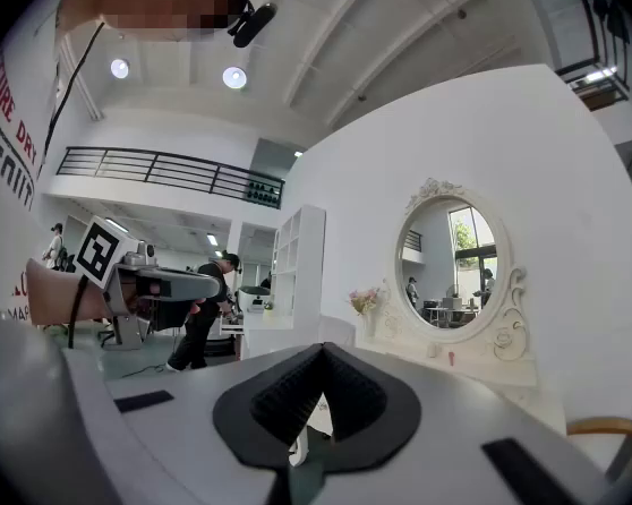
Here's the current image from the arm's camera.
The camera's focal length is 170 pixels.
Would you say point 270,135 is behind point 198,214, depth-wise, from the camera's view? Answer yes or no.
Yes

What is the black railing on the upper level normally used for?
Keeping people from falling.

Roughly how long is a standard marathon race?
A standard marathon is about 42.2 kilometres long.

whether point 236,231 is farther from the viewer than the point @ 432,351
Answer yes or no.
Yes

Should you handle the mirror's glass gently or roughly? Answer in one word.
Gently

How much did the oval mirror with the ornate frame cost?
Can't tell from the photo.

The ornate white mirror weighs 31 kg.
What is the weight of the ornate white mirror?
31 kg

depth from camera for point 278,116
Close to 392 cm.

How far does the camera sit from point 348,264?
121 cm, roughly.

